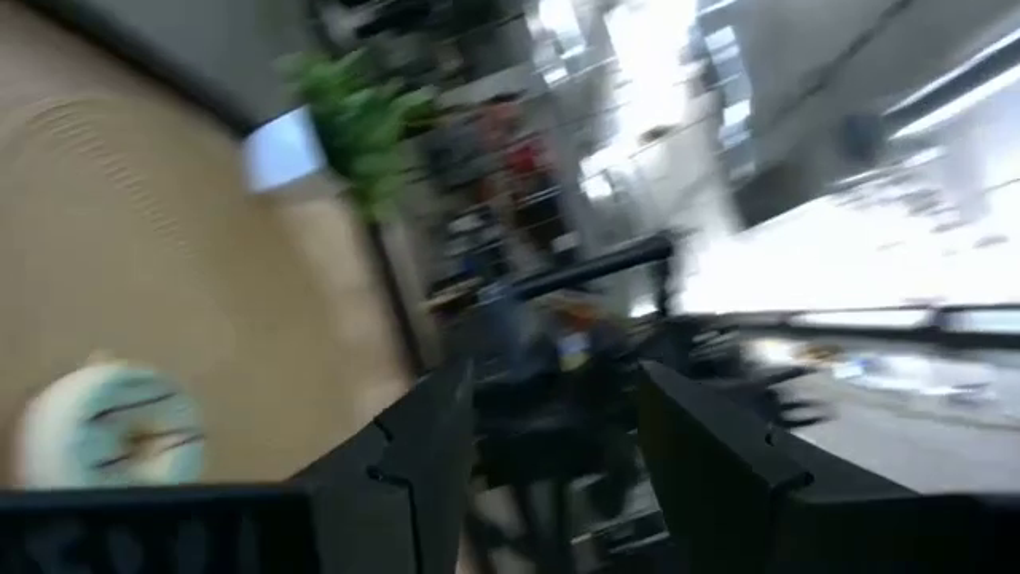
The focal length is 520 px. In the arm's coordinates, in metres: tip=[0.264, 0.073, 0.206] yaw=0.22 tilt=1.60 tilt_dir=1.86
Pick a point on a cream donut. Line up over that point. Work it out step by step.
Cream donut: pixel (112, 431)
Spot straight below the gripper: left of the image
Gap right in the image: about 0.003 m
Gap up in the image: about 0.099 m
Image right, in the arm's axes = (cos(yaw), sin(yaw)) = (cos(0.22), sin(0.22)) = (0.976, 0.218)
Image up, in the arm's axes = (-sin(yaw), cos(yaw)) = (-0.218, 0.976)
Move = gap right * image right + gap up * image up = 0.003 * (0.976, 0.218) + 0.099 * (-0.218, 0.976) = (-0.019, 0.097) m
Goal = tip + move = (0.264, 0.073) + (-0.019, 0.097) = (0.245, 0.170) m
Distance to move = sqrt((-0.019)^2 + 0.097^2) = 0.099 m
Lined up already (within 0.02 m)? 0.099 >= 0.02, so no
